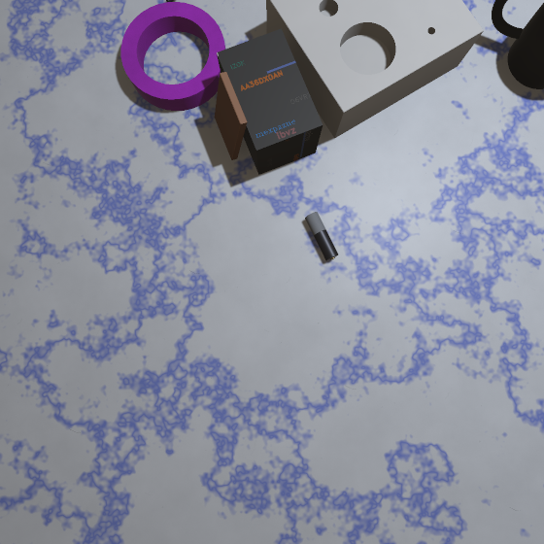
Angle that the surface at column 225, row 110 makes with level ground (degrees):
77
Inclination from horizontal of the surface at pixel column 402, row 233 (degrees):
0
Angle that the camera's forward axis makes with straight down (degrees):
6
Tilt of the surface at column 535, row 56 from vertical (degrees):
3
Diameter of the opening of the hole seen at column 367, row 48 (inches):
2
